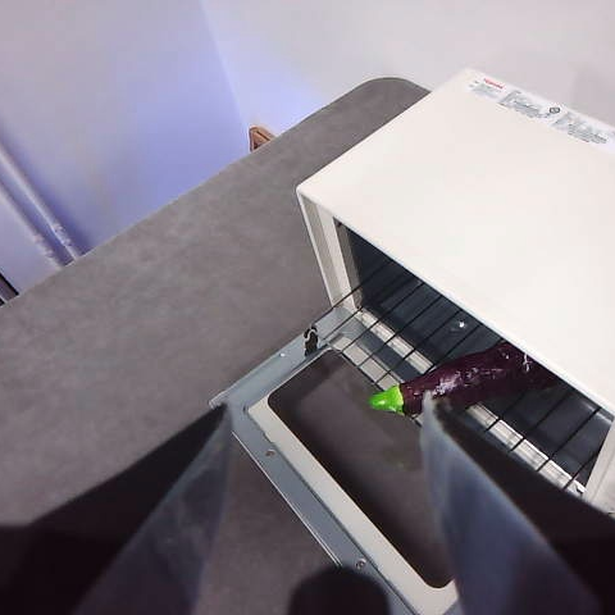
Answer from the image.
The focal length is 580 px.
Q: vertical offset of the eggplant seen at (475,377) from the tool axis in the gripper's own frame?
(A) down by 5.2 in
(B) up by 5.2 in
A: A
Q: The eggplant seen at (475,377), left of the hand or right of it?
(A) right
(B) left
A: A
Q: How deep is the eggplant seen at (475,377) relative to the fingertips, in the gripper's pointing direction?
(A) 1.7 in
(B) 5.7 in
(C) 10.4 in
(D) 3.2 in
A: C
